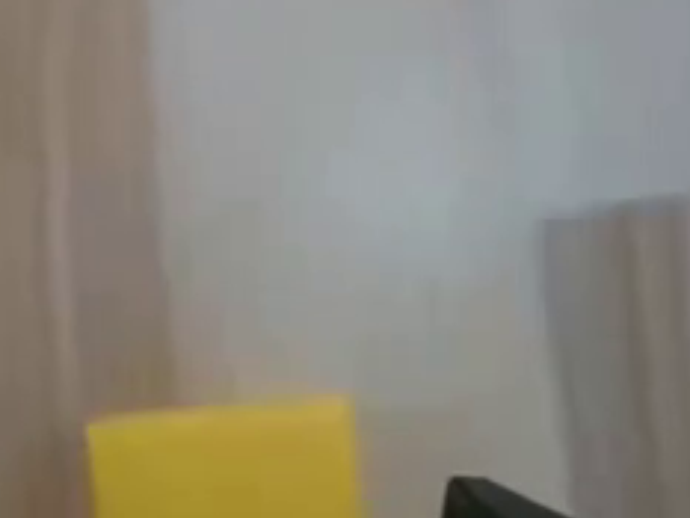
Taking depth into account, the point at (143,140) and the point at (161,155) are 0.3 cm apart.
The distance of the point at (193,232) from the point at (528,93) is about 5.1 cm.
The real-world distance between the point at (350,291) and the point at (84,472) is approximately 4.5 cm.
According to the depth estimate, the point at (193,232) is 13.4 cm from the camera.
